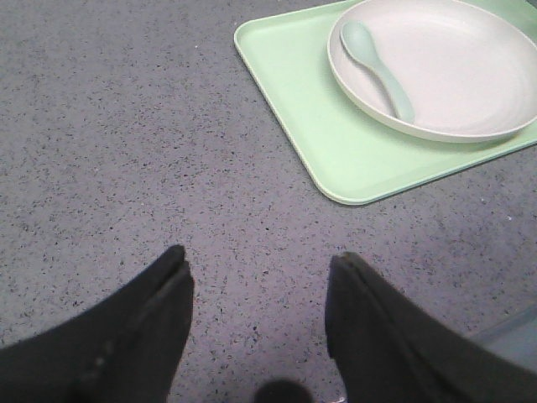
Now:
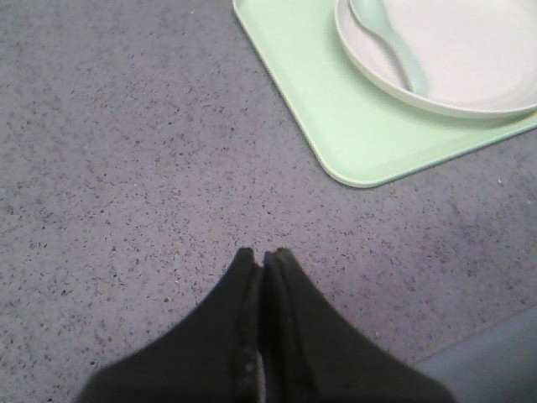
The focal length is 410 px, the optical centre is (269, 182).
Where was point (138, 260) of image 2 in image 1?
hidden
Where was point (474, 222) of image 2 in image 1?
[459, 237]
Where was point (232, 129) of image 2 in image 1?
[232, 153]
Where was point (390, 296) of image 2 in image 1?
hidden
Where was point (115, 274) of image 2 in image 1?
hidden
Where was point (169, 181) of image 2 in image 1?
[173, 200]
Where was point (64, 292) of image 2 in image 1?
[75, 303]
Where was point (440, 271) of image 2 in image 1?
[427, 282]
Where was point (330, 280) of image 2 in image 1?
[325, 291]
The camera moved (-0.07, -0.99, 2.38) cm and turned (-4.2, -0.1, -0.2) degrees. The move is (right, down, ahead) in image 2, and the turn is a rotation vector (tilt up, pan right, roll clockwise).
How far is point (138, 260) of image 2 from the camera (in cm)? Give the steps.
Same point in image 1: hidden, so can't triangulate
Estimated depth ≈ 28.7 cm
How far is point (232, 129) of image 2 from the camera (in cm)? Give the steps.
Same point in image 1: (232, 153)
Lens distortion: small
Without the rotation = (232, 153) rotated by (4.2, 0.1, 0.2) degrees = (233, 122)
Disparity in y = 122 − 129 = -7 px, too small to triangulate
Estimated depth ≈ 35.1 cm
